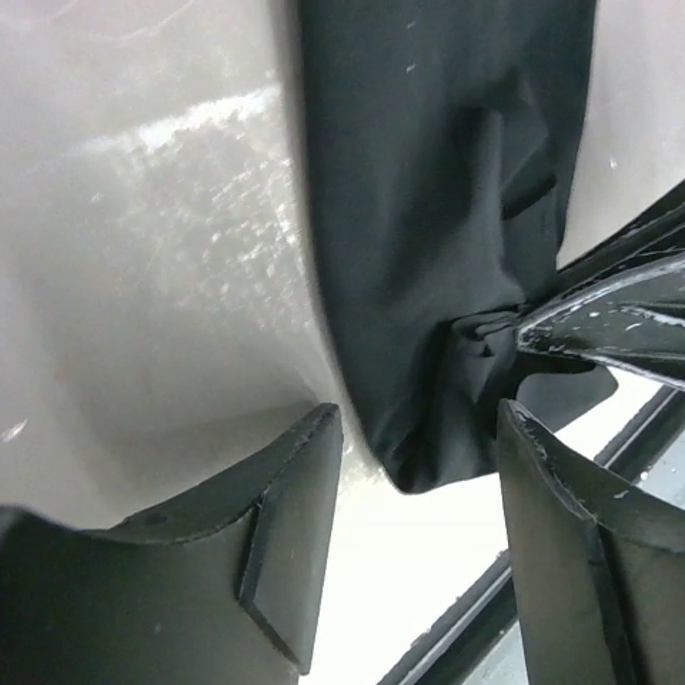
am I lined up on the dark fabric seen at <444, 107> to within 0.04 metres
=> No.
How far forward along the gripper's pointing direction does the dark fabric seen at <444, 107> sit relative to the gripper's fingertips? Answer in metres.
=> 0.061
